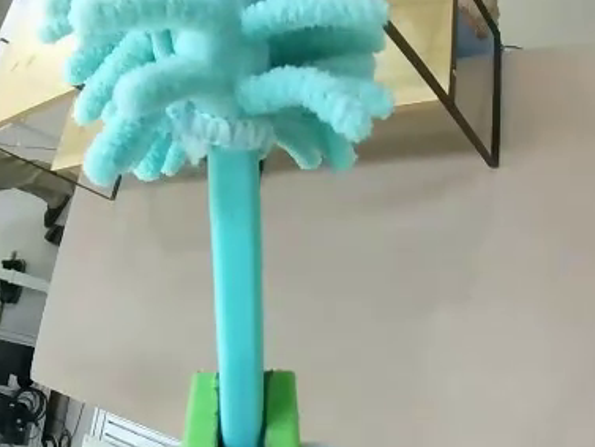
closer to viewer point (x=289, y=291) vs point (x=29, y=236): point (x=289, y=291)
farther from viewpoint point (x=471, y=168) vs point (x=510, y=381): point (x=471, y=168)
point (x=10, y=401) vs point (x=286, y=79) closest: point (x=286, y=79)
